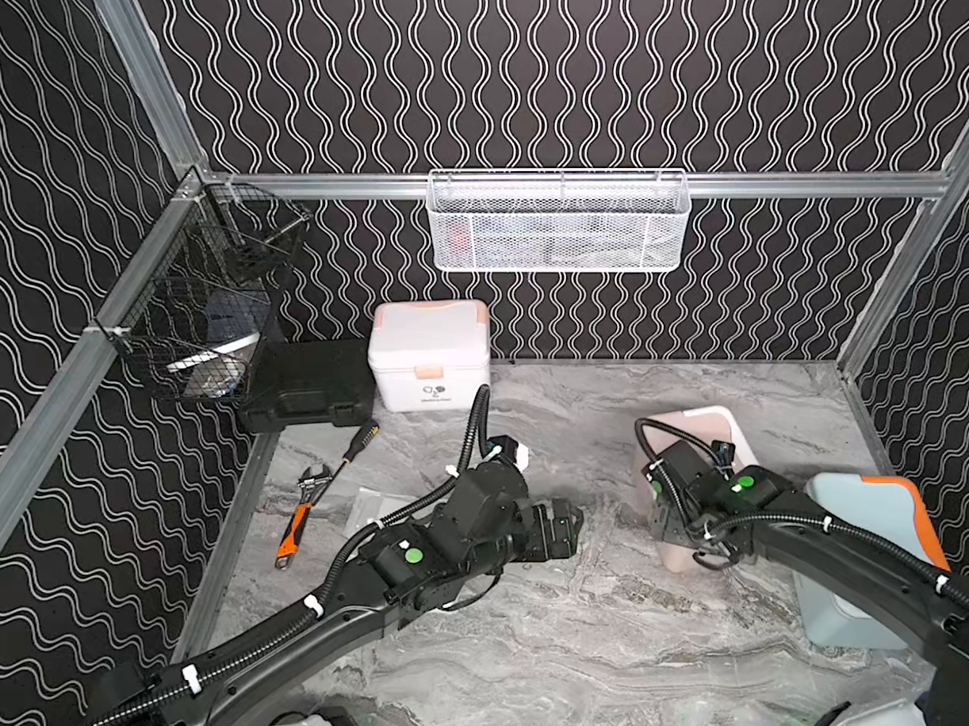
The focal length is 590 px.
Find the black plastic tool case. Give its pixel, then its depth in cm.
(287, 387), 110.6 cm
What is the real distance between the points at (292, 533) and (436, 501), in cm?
50.0
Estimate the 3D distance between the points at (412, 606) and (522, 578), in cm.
42.5
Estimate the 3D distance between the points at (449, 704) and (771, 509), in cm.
52.6
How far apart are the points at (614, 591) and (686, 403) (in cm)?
45.3
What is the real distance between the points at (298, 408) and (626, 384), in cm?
63.4
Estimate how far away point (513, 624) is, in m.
0.891
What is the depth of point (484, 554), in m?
0.605
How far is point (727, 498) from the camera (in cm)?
59.2
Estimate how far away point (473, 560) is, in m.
0.590
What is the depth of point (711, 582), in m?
0.933
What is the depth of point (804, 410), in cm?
116.5
